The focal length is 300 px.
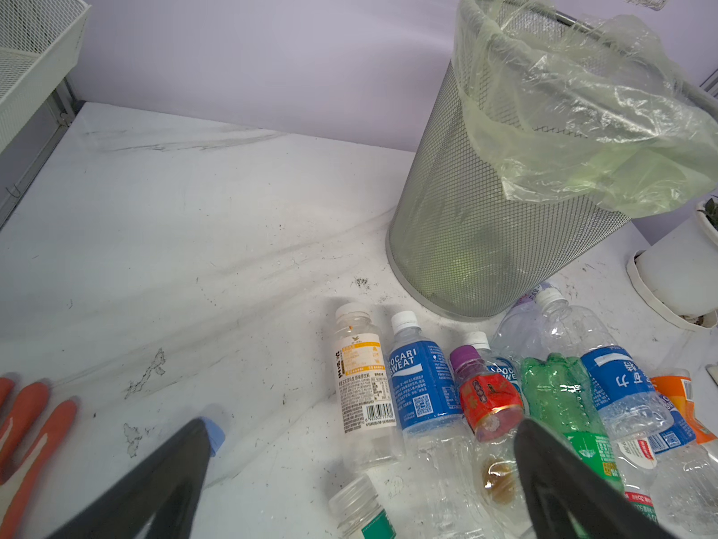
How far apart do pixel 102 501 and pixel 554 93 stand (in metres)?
0.263

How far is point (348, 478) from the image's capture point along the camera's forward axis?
291 mm

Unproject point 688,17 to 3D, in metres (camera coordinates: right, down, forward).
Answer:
(0.582, -0.414, 0.515)

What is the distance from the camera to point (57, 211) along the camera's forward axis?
0.369m

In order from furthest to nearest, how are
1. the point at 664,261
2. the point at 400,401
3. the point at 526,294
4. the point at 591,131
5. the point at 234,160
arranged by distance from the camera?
the point at 664,261 → the point at 234,160 → the point at 526,294 → the point at 400,401 → the point at 591,131

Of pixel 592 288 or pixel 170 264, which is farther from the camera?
pixel 592 288

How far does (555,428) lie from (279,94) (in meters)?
0.593

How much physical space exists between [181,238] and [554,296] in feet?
1.582

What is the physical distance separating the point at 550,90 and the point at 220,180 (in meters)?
0.428

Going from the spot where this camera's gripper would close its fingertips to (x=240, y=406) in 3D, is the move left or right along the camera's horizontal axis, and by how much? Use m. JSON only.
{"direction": "left", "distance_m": 0.118}

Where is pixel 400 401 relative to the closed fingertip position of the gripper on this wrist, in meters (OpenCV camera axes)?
(0.040, 0.073, 0.207)

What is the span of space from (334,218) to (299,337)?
0.193 m

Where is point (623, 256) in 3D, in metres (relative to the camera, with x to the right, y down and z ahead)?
(0.549, -0.025, 0.615)

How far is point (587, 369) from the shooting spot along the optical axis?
0.310 meters

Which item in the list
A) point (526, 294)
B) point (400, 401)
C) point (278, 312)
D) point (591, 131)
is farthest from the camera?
point (526, 294)

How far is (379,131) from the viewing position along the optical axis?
2.012 ft

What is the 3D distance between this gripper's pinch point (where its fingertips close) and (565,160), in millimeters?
215

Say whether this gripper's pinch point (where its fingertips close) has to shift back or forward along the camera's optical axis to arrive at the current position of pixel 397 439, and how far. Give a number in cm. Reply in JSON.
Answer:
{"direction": "forward", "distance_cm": 18.1}

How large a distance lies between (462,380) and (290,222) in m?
0.303

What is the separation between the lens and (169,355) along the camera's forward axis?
0.313m

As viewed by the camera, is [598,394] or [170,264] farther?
[170,264]

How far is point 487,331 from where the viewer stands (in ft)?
1.395

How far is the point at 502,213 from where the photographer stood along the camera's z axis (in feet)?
0.893

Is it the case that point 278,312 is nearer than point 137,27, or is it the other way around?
point 278,312

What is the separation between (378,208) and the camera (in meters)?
0.510

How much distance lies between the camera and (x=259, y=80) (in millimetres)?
514

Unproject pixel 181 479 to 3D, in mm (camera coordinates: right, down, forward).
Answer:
(-47, 52, 82)
